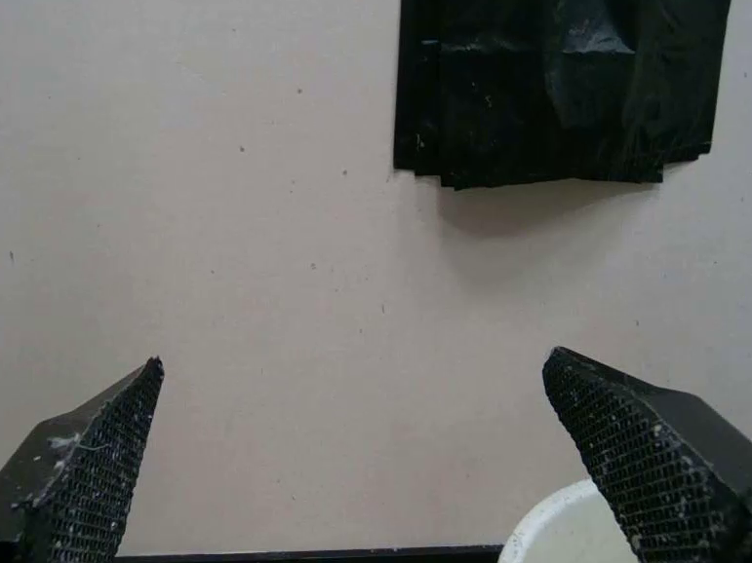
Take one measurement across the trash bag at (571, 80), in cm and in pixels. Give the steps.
Physical span: about 30.6 cm
Edges: (398, 80), (718, 80)
Span in the image = 718 - 398 = 320 px
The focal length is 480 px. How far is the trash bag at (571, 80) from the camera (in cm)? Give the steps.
Distance from the camera = focal length * physical span / span in the image = 480 * 30.6 / 320 = 45.9 cm
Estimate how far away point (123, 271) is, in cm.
51.9
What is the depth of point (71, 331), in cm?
53.6
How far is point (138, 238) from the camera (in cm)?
51.1
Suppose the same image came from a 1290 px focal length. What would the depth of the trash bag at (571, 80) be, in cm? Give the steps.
Distance from the camera = focal length * physical span / span in the image = 1290 * 30.6 / 320 = 123.4 cm
